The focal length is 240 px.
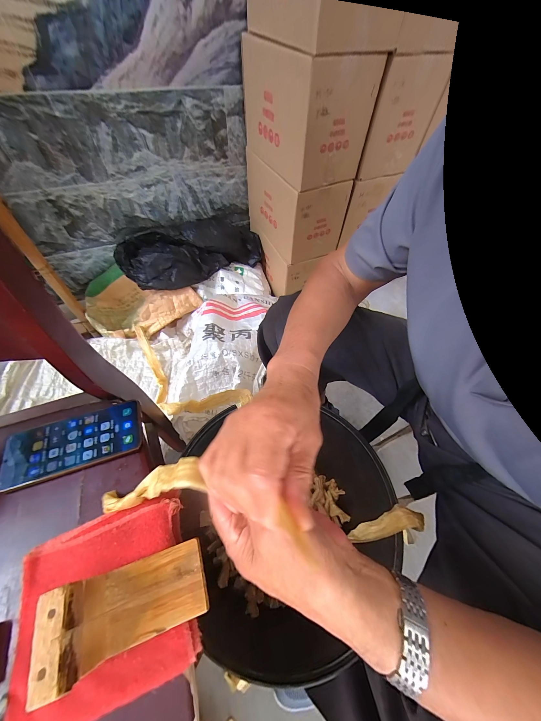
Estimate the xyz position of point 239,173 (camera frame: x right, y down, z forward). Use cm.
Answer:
(-12.5, -76.3, 99.4)

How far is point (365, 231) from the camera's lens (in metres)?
0.304

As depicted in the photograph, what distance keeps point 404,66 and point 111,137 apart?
776 millimetres

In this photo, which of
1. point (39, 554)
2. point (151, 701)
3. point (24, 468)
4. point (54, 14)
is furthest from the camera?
point (54, 14)

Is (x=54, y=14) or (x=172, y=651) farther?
(x=54, y=14)

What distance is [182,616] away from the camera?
22.8 centimetres

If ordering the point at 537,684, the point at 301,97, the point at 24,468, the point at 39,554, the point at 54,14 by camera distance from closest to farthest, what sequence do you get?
the point at 537,684 → the point at 39,554 → the point at 24,468 → the point at 54,14 → the point at 301,97

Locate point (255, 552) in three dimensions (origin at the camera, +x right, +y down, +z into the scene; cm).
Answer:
(-1.1, 14.2, 18.0)

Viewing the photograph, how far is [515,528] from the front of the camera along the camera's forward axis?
0.960 ft

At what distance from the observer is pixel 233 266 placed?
104.4 cm

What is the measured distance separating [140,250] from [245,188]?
0.522m

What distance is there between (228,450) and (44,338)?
0.233m

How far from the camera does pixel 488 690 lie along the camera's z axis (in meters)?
0.147

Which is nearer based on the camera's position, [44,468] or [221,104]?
[44,468]

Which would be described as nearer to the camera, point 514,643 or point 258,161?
point 514,643

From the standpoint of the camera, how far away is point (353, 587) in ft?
0.552

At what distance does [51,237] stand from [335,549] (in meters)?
1.138

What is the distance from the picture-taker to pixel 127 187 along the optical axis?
79.8 cm

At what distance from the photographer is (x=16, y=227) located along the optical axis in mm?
652

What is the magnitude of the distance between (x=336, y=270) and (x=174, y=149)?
0.837m

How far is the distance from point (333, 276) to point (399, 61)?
670 mm

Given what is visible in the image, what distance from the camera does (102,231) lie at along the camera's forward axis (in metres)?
0.862

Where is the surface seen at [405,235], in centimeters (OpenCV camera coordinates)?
(14.5, -13.4, 26.1)
